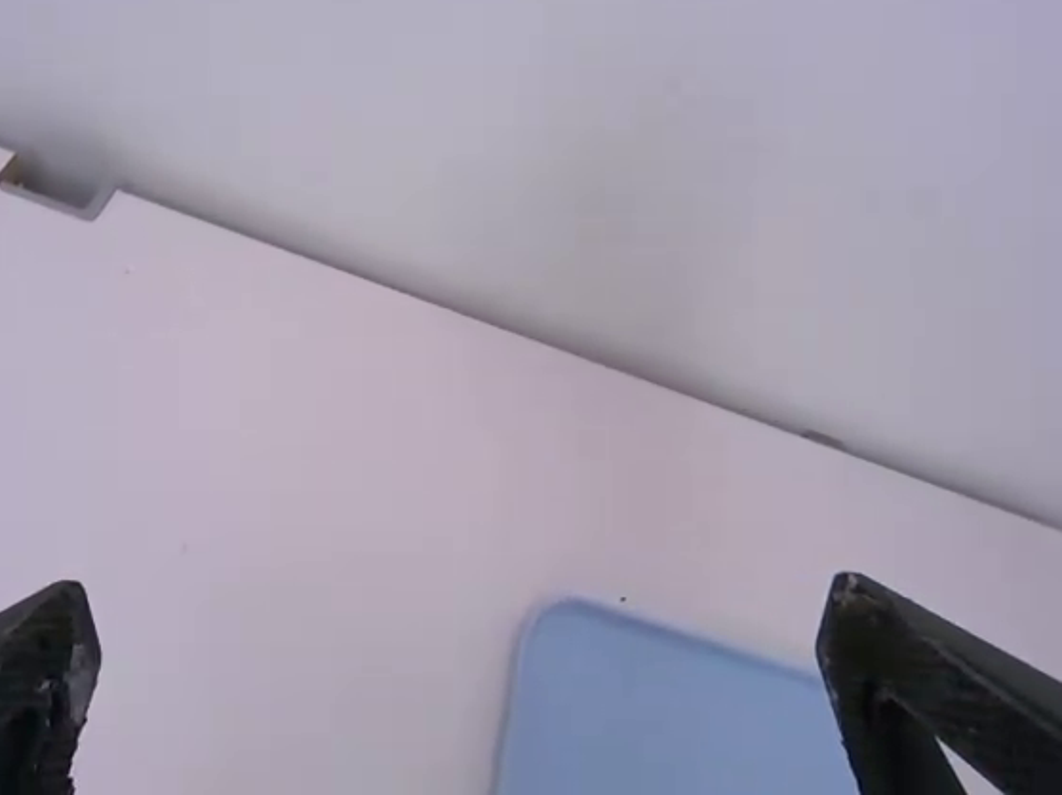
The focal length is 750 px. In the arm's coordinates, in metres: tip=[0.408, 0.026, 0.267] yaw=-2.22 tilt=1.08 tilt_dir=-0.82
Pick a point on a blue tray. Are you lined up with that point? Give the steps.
Blue tray: at (629, 708)
Where the gripper would land if it went straight down: (259, 789)
Error right in the image ≈ 0.191 m
Error up in the image ≈ 0.043 m
Image right, in the arm's axes = (cos(yaw), sin(yaw)) = (cos(-2.22), sin(-2.22)) = (-0.605, -0.797)
Image up, in the arm's axes = (-sin(yaw), cos(yaw)) = (0.797, -0.605)
Move = error right × image right + error up × image up = 0.191 × (-0.605, -0.797) + 0.043 × (0.797, -0.605) = (-0.081, -0.178) m
Goal = tip + move = (0.408, 0.026) + (-0.081, -0.178) = (0.327, -0.152) m
Distance to move = √((-0.081)² + (-0.178)²) = 0.196 m
Lined up (within 0.02 m)? 0.196 ≥ 0.02, so no
